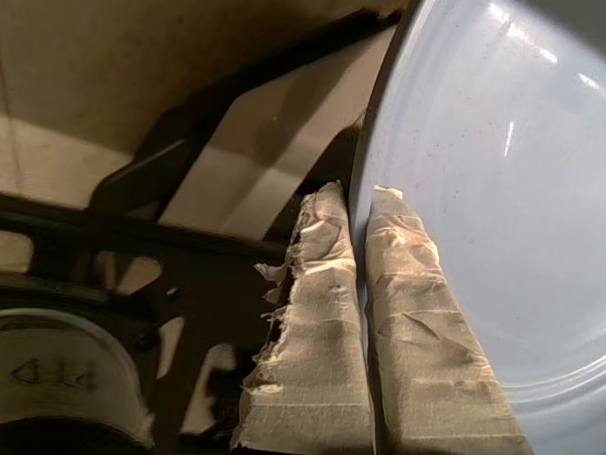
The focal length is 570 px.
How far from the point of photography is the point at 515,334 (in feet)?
0.636

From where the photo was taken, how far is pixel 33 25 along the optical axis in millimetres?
576

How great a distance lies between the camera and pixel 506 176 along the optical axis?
0.173 meters

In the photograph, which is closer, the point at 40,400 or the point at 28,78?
the point at 40,400

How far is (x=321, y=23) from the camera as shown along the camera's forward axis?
68.7 cm

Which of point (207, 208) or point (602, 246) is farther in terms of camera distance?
point (207, 208)

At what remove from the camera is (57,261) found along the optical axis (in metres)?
0.223

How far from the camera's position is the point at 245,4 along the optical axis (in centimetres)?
64.7

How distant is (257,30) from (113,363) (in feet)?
1.749

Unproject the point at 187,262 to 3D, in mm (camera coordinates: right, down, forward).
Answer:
(-49, 16, 241)

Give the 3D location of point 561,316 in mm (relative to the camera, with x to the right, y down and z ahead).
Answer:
(93, 32, 200)

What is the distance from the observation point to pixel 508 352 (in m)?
0.193

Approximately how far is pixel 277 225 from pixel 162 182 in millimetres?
105

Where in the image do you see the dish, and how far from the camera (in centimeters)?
(585,182), 18.6 centimeters

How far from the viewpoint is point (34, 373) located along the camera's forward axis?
0.176 metres

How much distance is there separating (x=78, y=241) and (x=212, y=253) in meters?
0.054

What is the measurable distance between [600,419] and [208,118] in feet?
1.169

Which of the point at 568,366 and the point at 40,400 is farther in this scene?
the point at 568,366
